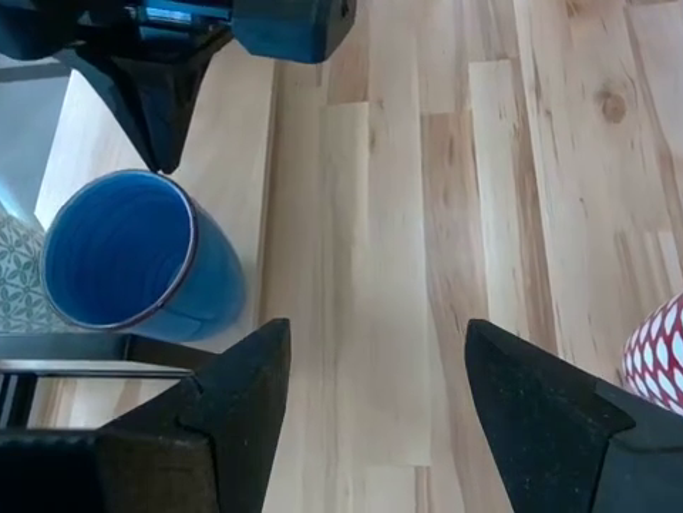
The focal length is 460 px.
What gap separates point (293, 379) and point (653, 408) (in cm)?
29.3

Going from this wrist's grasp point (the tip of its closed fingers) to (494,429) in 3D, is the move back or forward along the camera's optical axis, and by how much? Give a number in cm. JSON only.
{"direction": "back", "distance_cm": 1.9}

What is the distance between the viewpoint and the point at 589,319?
316 millimetres

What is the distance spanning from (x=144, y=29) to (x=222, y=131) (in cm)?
18.1

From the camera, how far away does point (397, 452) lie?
310 millimetres

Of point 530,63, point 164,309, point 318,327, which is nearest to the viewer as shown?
point 164,309

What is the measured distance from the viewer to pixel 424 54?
41.6cm

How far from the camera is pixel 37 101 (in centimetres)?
164.5

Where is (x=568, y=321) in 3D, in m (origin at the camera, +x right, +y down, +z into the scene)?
(0.158, 0.045, 0.319)

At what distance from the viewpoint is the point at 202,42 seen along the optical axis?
18.8 cm

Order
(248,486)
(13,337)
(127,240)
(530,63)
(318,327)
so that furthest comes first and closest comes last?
(530,63) → (318,327) → (127,240) → (13,337) → (248,486)

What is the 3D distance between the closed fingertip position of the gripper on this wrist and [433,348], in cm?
23.1

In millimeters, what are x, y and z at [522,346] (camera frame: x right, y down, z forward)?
(35, 17, 88)

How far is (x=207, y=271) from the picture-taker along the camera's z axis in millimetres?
239

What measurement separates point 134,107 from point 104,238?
8.9 cm

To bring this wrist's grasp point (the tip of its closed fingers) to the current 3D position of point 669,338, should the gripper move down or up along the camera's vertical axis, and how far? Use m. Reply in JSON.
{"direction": "down", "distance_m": 0.021}

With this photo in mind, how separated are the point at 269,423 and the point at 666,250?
34.3cm

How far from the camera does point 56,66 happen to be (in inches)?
66.48

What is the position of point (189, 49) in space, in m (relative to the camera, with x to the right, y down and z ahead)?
(-0.062, -0.085, 0.189)

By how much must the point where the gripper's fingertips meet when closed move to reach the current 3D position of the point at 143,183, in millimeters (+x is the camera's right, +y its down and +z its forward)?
(-116, -59, 136)

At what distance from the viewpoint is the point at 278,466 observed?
0.320 m

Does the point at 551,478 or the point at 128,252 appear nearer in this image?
the point at 551,478

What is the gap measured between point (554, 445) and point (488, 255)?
11.21 inches

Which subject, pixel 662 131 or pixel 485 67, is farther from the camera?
pixel 485 67

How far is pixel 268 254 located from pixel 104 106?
0.197 metres

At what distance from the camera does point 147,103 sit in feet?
0.682

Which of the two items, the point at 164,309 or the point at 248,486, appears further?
the point at 164,309
